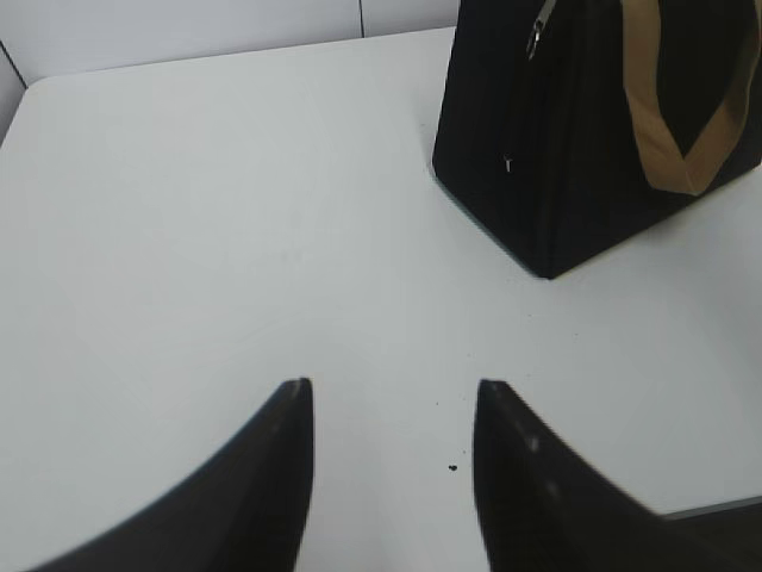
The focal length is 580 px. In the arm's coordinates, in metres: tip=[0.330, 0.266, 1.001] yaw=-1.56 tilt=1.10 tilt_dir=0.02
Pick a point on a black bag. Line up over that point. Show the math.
Black bag: at (572, 143)
Going straight down, the gripper lands: below the image
Error right in the image ≈ 0.106 m
Error up in the image ≈ 0.233 m
Image right, in the arm's axes = (cos(yaw), sin(yaw)) = (cos(-1.56), sin(-1.56)) = (0.011, -1.000)
Image up, in the arm's axes = (-sin(yaw), cos(yaw)) = (1.000, 0.011)
Move = error right × image right + error up × image up = 0.106 × (0.011, -1.000) + 0.233 × (1.000, 0.011) = (0.234, -0.103) m
Target = tip + move = (0.330, 0.266) + (0.234, -0.103) = (0.564, 0.163) m
Length of the move = √(0.234² + (-0.103)²) = 0.256 m
Lined up before moving (within 0.02 m)? 0.256 ≥ 0.02, so no
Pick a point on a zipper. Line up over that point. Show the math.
Zipper: at (542, 26)
Going straight down, the gripper lands: below the image
Error right in the image ≈ 0.082 m
Error up in the image ≈ 0.258 m
Image right, in the arm's axes = (cos(yaw), sin(yaw)) = (cos(-1.56), sin(-1.56)) = (0.011, -1.000)
Image up, in the arm's axes = (-sin(yaw), cos(yaw)) = (1.000, 0.011)
Move = error right × image right + error up × image up = 0.082 × (0.011, -1.000) + 0.258 × (1.000, 0.011) = (0.259, -0.079) m
Target = tip + move = (0.330, 0.266) + (0.259, -0.079) = (0.589, 0.187) m
Length of the move = √(0.259² + (-0.079)²) = 0.271 m
Lined up before moving (within 0.02 m)? 0.271 ≥ 0.02, so no
